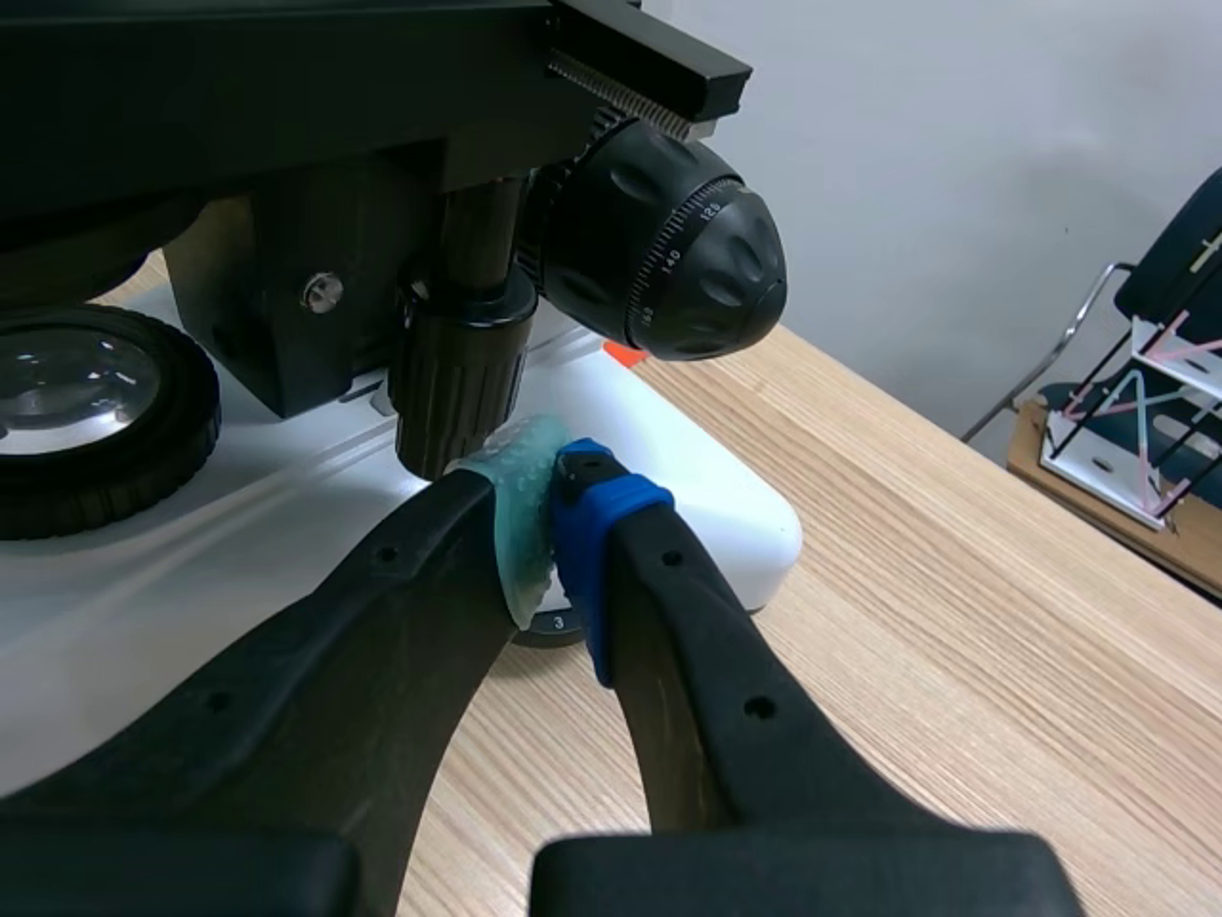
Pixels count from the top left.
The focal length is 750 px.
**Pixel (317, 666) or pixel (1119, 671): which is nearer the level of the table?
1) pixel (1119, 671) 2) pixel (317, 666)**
1

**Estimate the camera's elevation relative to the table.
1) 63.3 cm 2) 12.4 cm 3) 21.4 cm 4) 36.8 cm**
3

